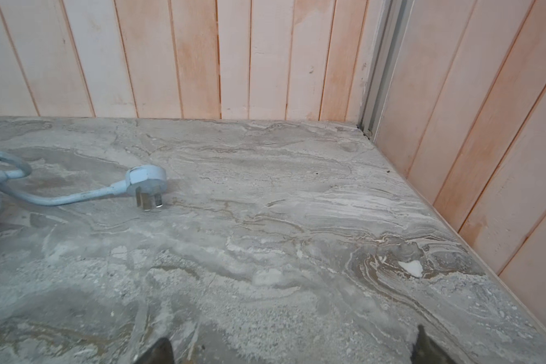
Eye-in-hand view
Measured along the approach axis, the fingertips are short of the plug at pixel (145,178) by 17.7 cm.
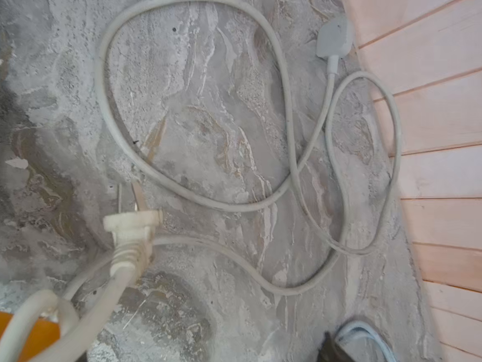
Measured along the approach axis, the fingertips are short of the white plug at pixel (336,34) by 26.8 cm.
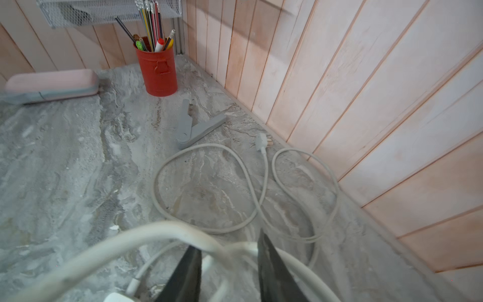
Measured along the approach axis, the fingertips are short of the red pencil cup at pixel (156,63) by 39.9 cm.
